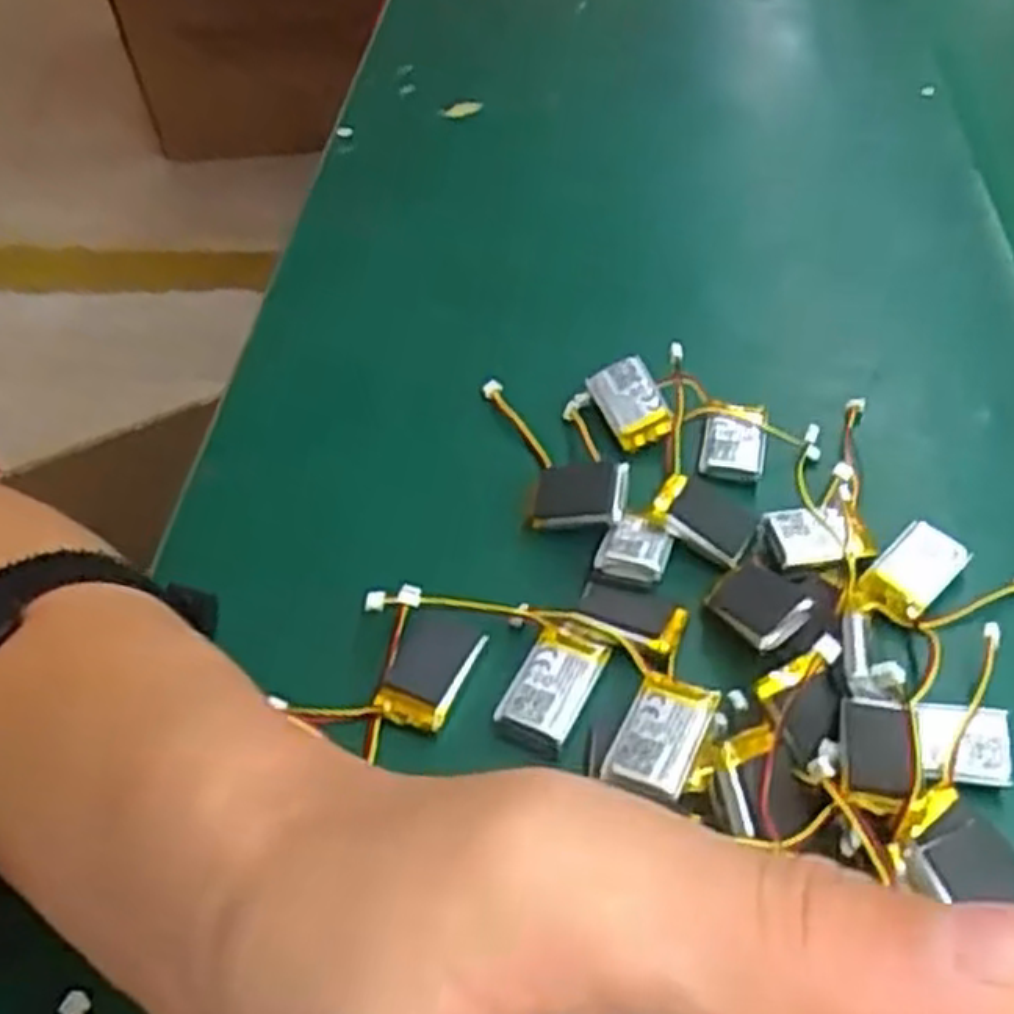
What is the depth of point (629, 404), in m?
0.362
